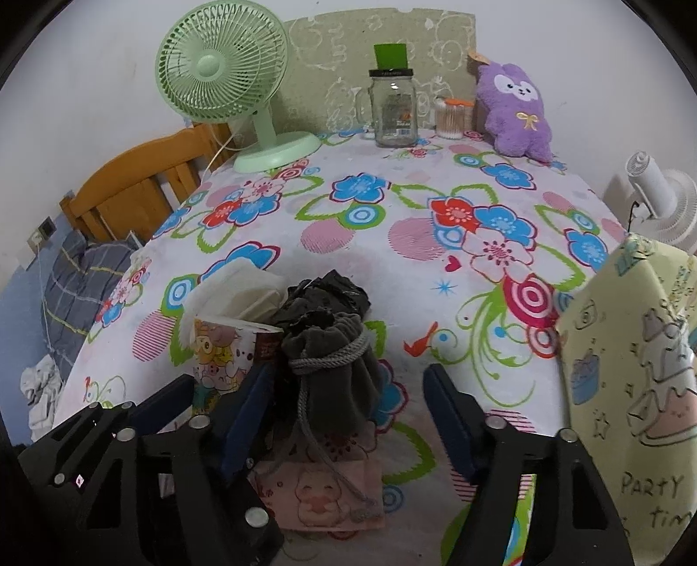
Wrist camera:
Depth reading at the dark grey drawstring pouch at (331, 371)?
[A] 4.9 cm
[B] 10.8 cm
B
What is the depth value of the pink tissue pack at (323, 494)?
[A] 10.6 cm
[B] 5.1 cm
A
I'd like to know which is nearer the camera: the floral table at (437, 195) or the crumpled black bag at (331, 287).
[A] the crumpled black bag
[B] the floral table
A
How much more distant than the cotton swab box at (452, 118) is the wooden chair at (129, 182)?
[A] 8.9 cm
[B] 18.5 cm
B
